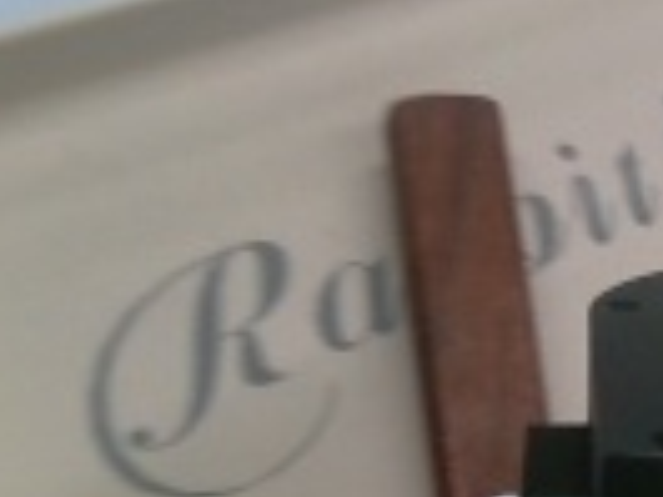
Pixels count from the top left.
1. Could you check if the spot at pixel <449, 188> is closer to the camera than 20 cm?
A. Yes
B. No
A
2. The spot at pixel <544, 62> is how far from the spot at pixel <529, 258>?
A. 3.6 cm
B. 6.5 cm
A
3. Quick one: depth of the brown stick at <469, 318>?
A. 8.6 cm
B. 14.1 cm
B
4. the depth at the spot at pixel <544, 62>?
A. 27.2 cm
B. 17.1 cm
B
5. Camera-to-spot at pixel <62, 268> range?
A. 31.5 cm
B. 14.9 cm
B
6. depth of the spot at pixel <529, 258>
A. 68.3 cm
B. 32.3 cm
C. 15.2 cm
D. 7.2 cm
C
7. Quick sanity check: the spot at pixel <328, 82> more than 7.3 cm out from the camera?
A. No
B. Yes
B
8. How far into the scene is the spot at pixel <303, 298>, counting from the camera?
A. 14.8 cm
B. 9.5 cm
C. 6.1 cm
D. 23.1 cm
A
